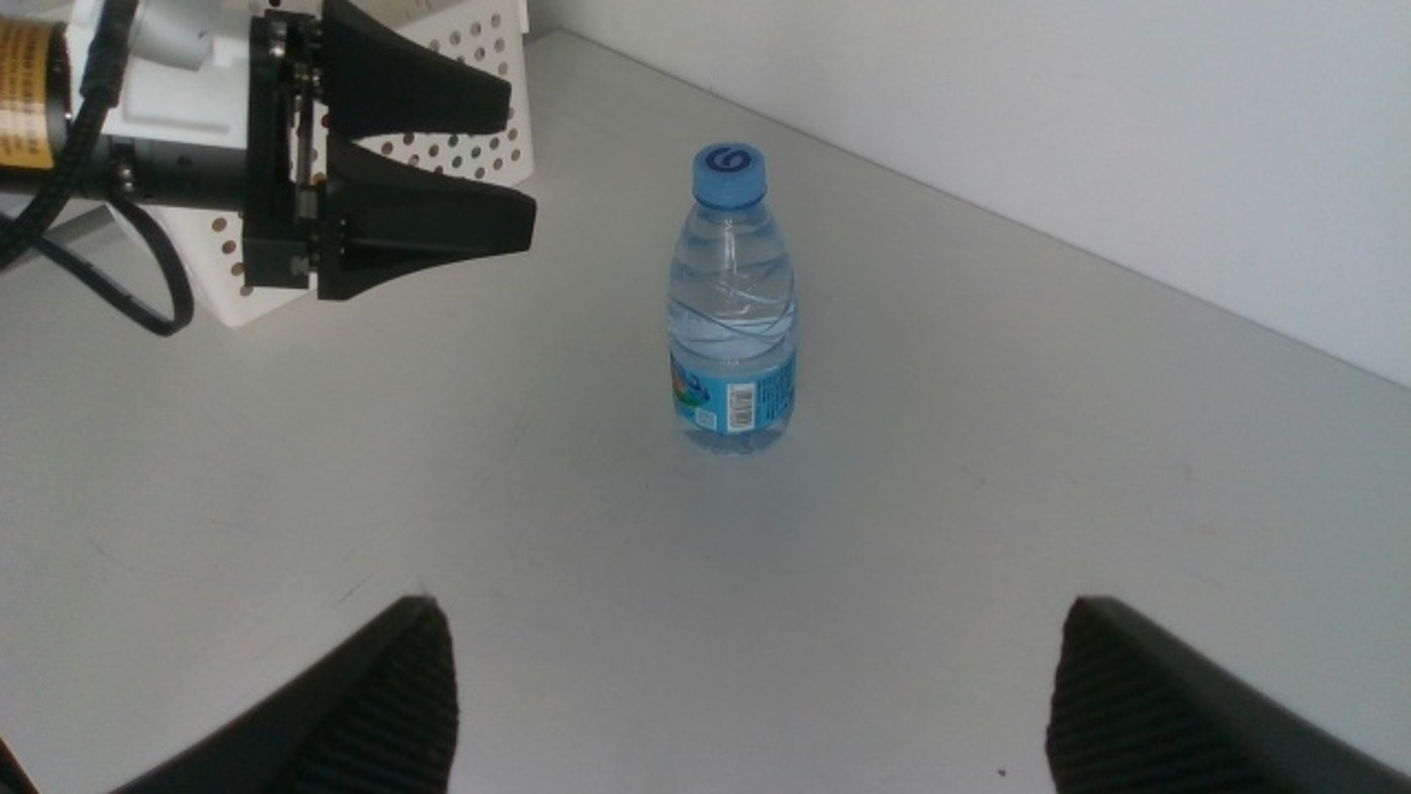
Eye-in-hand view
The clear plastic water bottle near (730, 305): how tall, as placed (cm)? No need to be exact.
17 cm
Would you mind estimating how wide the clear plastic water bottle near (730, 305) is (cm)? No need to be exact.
6 cm
